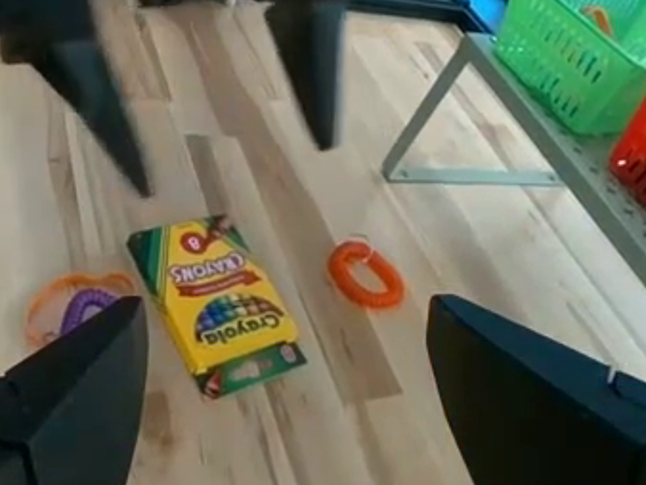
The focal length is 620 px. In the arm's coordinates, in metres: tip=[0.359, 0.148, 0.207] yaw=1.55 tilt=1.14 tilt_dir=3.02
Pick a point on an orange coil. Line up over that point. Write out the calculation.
Orange coil: at (354, 251)
Going straight down, the gripper lands: below the image
Offset right in the image ~ 0.117 m
Offset up in the image ~ 0.219 m
Image right, in the arm's axes = (cos(yaw), sin(yaw)) = (cos(1.55), sin(1.55)) = (0.021, 1.000)
Image up, in the arm's axes = (-sin(yaw), cos(yaw)) = (-1.000, 0.021)
Move = offset right * image right + offset up * image up = 0.117 * (0.021, 1.000) + 0.219 * (-1.000, 0.021) = (-0.217, 0.122) m
Target = tip + move = (0.359, 0.148) + (-0.217, 0.122) = (0.142, 0.270) m
Length of the move = sqrt((-0.217)**2 + 0.122**2) = 0.249 m
Lined up already (within 0.02 m)? 0.249 >= 0.02, so no
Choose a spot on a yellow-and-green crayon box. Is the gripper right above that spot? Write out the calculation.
Yellow-and-green crayon box: at (232, 325)
Going straight down, the gripper lands: below the image
Offset right in the image ~ 0.029 m
Offset up in the image ~ 0.140 m
Image right, in the arm's axes = (cos(yaw), sin(yaw)) = (cos(1.55), sin(1.55)) = (0.021, 1.000)
Image up, in the arm's axes = (-sin(yaw), cos(yaw)) = (-1.000, 0.021)
Move = offset right * image right + offset up * image up = 0.029 * (0.021, 1.000) + 0.140 * (-1.000, 0.021) = (-0.139, 0.032) m
Target = tip + move = (0.359, 0.148) + (-0.139, 0.032) = (0.220, 0.180) m
Length of the move = sqrt((-0.139)**2 + 0.032**2) = 0.143 m
Lined up (within 0.02 m)? 0.143 >= 0.02, so no
